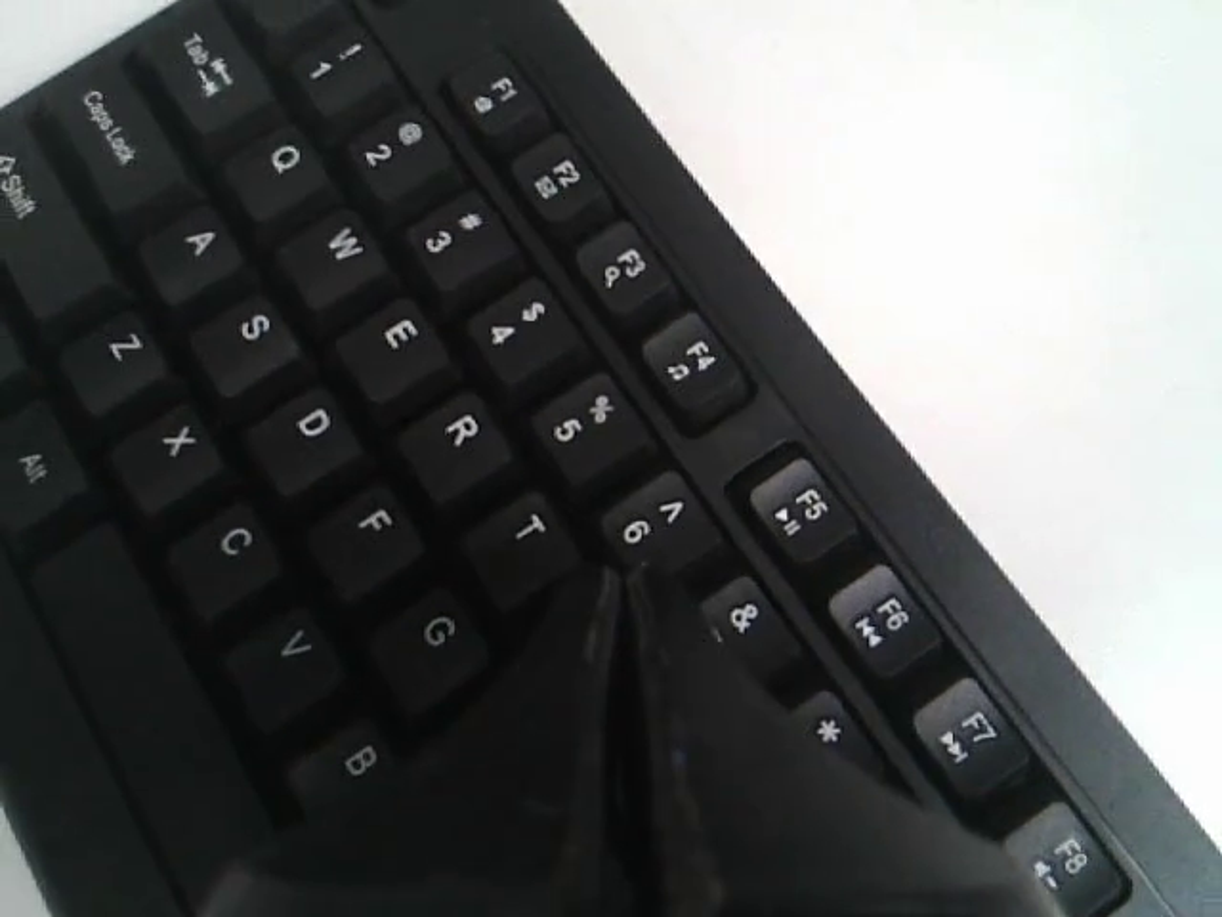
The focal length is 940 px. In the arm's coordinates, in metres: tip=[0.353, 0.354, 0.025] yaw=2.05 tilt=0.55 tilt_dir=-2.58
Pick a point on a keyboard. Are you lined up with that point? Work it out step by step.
Keyboard: at (382, 383)
Spot straight below the gripper: (623, 672)
Error right in the image ≈ -0.039 m
Error up in the image ≈ 0.043 m
Image right, in the arm's axes = (cos(yaw), sin(yaw)) = (cos(2.05), sin(2.05)) = (-0.461, 0.887)
Image up, in the arm's axes = (-sin(yaw), cos(yaw)) = (-0.887, -0.461)
Move = error right * image right + error up * image up = -0.039 * (-0.461, 0.887) + 0.043 * (-0.887, -0.461) = (-0.020, -0.054) m
New position = tip + move = (0.353, 0.354) + (-0.020, -0.054) = (0.333, 0.300) m
Length of the move = sqrt((-0.020)^2 + (-0.054)^2) = 0.058 m
Lined up (within 0.02 m)? 0.058 >= 0.02, so no
